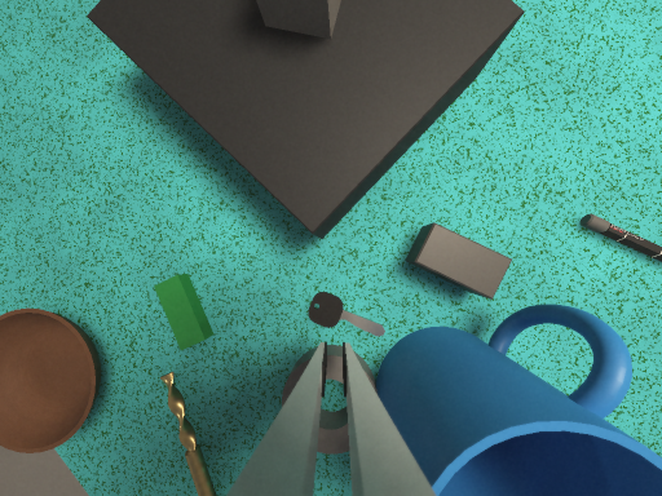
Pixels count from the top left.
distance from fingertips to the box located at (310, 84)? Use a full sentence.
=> The straight-line distance between the gripper tips and the box located at (310, 84) is 14.7 centimeters.
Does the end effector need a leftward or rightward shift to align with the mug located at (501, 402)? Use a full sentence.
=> With respect to the fingers, the mug located at (501, 402) is located on the right.
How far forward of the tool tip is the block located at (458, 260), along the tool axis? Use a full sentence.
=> In the gripper's forward direction, the gap from the tips to the block located at (458, 260) measures 0.9 centimeters.
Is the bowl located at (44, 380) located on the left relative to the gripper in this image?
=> Yes
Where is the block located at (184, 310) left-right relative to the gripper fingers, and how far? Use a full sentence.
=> The sideways correction needed to align the end effector with the block located at (184, 310) is 10.5 centimeters to the left.
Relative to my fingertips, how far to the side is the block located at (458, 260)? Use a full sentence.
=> The lateral move that lines the hand up with the block located at (458, 260) is 7.3 centimeters to the right.
